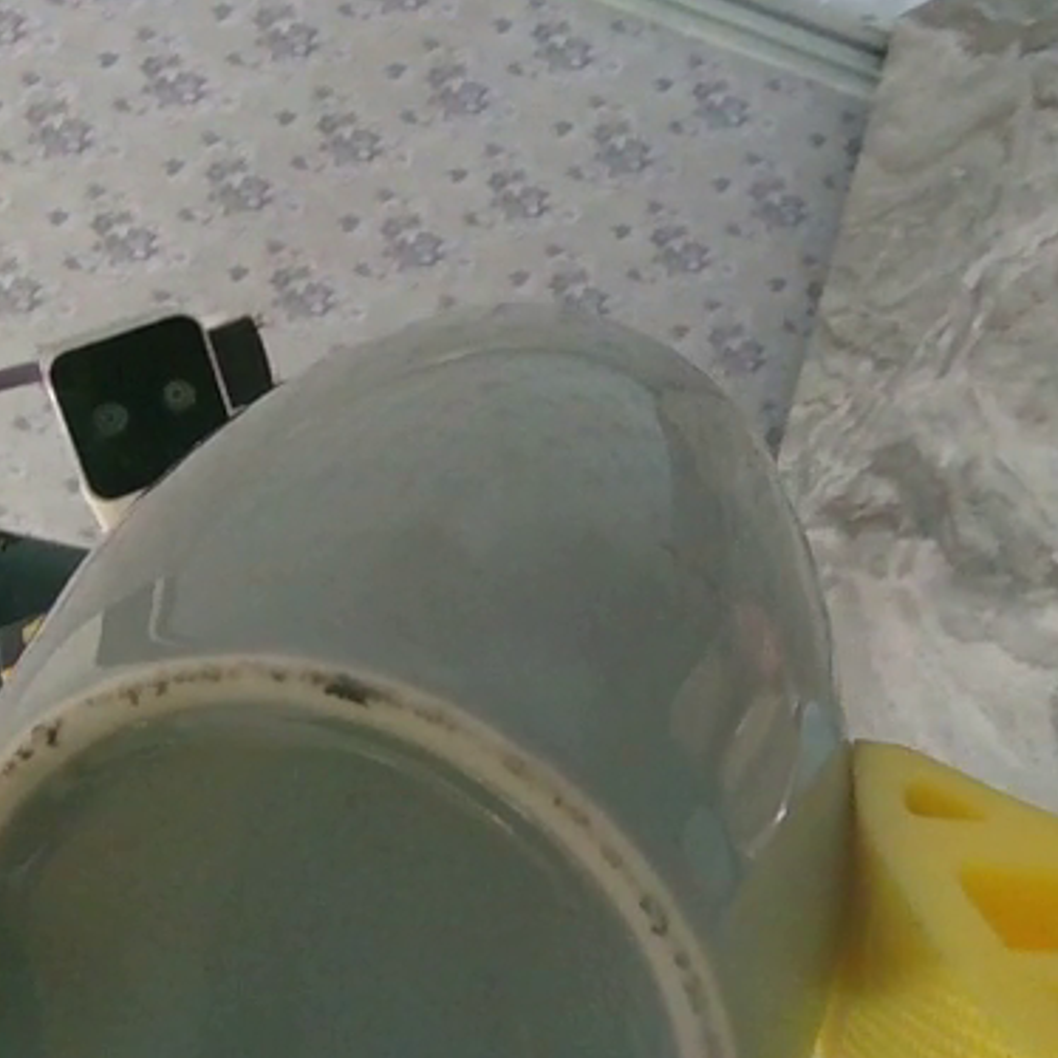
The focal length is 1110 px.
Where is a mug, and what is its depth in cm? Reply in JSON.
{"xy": [414, 759], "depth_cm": 6.3}
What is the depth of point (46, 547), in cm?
36.6
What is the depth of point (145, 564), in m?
0.07
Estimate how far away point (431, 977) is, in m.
0.07
